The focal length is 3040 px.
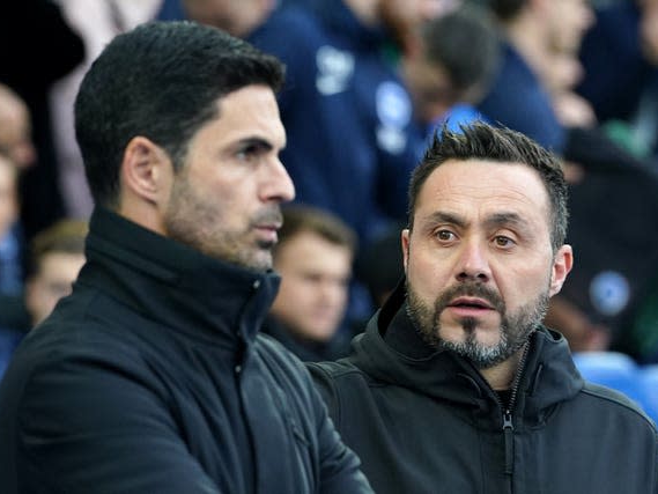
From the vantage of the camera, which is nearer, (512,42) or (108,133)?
(108,133)

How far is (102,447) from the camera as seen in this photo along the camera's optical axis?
17.0ft

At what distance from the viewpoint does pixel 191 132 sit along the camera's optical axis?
5.92 m

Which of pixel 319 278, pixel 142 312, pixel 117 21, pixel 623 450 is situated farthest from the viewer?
pixel 117 21

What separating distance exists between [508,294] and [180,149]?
3.40 feet

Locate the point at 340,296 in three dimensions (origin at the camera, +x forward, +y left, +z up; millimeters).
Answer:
(11648, -44, -190)

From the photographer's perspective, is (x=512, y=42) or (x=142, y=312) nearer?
(x=142, y=312)

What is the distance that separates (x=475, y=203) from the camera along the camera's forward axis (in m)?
6.74

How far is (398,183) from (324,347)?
3351mm

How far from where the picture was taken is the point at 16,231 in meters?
13.3

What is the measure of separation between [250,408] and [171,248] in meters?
0.34

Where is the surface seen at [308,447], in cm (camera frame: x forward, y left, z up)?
(595, 4, -39)

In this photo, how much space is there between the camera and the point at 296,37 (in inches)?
532

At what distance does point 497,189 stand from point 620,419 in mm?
591

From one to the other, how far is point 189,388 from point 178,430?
0.49 ft

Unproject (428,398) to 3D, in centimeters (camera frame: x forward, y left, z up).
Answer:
(675, -22, -34)

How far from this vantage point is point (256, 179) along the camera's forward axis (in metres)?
5.98

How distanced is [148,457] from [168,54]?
1044mm

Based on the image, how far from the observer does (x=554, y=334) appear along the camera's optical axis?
7131 millimetres

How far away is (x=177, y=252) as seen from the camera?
225 inches

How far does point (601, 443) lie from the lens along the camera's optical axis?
673 centimetres

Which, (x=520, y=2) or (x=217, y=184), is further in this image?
(x=520, y=2)

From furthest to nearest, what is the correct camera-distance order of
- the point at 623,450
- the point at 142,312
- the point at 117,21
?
the point at 117,21 > the point at 623,450 > the point at 142,312
